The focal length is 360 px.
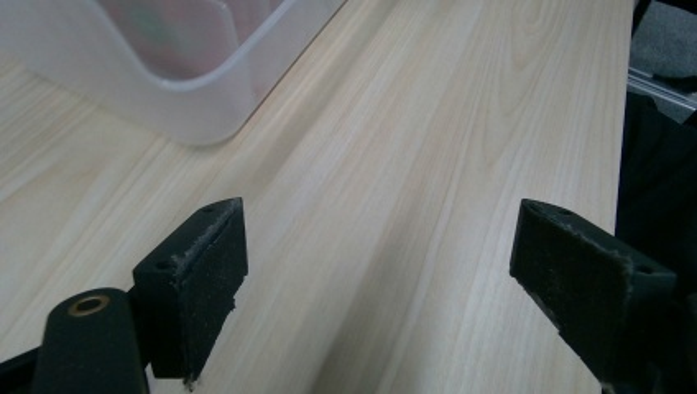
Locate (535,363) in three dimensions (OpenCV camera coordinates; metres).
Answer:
(0.076, 0.068, 0.145)

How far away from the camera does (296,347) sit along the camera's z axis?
141mm

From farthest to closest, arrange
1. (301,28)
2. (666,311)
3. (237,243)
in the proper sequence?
(301,28)
(237,243)
(666,311)

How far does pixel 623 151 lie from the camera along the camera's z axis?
294 mm

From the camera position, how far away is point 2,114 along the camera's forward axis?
175 millimetres

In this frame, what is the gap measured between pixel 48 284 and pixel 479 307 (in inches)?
7.00

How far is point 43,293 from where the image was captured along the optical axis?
140mm

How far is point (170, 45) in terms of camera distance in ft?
0.538

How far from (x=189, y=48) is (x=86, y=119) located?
0.069m

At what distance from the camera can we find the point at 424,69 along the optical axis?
21.8 cm

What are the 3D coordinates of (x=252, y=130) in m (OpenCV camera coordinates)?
(-0.050, -0.035, 0.185)

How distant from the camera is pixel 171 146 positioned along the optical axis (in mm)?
176

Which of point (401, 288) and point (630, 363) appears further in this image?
point (401, 288)

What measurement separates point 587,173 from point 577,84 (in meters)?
0.068

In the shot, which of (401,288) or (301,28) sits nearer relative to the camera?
(401,288)

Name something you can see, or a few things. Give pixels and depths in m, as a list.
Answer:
- bin (189, 99): 0.133 m

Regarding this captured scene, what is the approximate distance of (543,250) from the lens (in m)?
0.083

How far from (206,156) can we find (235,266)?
0.106m
